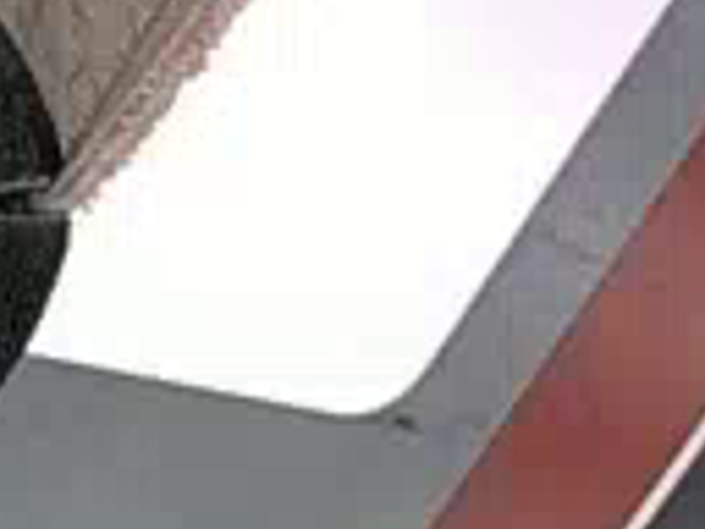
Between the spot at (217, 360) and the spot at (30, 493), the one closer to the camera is the spot at (217, 360).
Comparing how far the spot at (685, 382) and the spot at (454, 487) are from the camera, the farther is the spot at (685, 382).
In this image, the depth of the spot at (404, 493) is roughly 2.31 m.
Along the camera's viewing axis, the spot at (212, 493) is 1.94 m out.
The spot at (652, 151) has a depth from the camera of 2.18 m.
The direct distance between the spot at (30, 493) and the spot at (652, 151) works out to 1.22 m.
